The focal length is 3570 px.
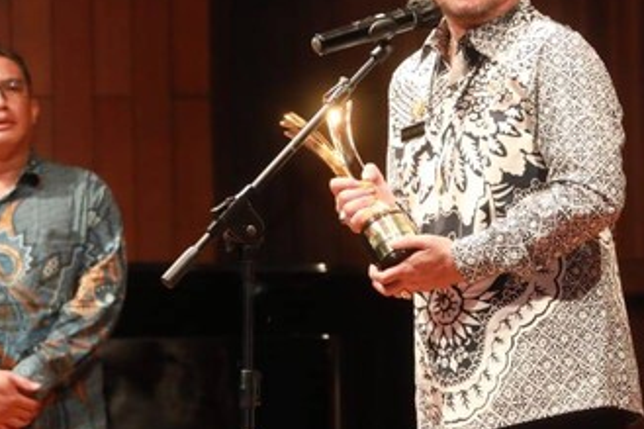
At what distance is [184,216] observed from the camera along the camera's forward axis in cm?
1293

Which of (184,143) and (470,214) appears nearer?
(470,214)

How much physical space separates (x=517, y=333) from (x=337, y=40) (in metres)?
1.20

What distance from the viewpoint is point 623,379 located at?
199 inches

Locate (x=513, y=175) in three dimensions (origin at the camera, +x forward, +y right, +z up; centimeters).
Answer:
(517, 28, 6)

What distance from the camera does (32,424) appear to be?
8102mm

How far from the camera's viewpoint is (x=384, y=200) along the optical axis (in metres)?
5.17

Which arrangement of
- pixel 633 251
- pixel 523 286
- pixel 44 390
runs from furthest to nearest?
1. pixel 633 251
2. pixel 44 390
3. pixel 523 286

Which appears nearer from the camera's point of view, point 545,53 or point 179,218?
point 545,53

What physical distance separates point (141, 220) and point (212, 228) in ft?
19.9

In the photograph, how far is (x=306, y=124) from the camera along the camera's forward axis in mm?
6140

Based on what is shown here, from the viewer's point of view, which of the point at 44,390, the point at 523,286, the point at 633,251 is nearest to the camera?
the point at 523,286

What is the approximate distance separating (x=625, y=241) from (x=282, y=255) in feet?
6.94

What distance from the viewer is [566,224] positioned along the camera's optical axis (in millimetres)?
4940

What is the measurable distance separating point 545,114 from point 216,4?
8.40 m

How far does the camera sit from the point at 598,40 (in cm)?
1281

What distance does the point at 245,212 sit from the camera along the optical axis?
6.85 metres

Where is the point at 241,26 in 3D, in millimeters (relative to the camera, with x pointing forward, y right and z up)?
(14469, -325, 762)

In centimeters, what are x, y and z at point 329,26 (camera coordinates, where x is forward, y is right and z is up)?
(1428, 3, 75)

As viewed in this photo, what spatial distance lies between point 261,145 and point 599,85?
914 cm

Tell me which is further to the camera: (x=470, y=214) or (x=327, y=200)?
(x=327, y=200)

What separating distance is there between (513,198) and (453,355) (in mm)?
241

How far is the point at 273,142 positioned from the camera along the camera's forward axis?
14239mm
